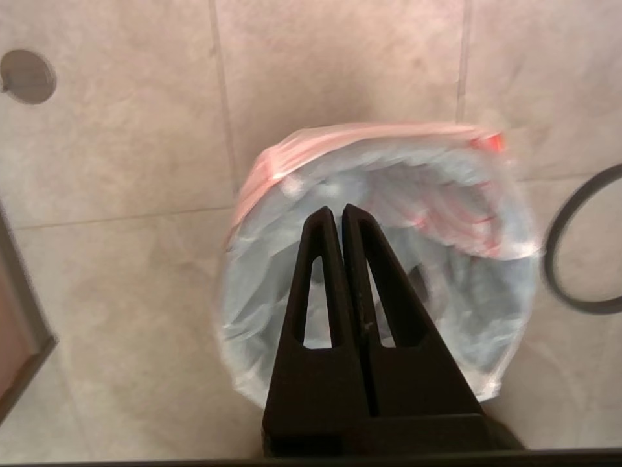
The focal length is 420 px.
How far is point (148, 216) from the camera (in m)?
0.57
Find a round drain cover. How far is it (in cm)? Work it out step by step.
Location: (28, 80)
Endpoints: (0, 76), (54, 76)
Size in pixels = 54 − 0 = 54 px
Physical size ≈ 6.1 cm
Distance = focal length × physical size / size in pixels = 420 × 6.1 / 54 = 47.4 cm
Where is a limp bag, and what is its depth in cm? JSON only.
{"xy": [420, 172], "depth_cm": 31.4}
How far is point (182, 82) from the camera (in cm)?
50.8
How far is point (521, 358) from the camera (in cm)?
73.1
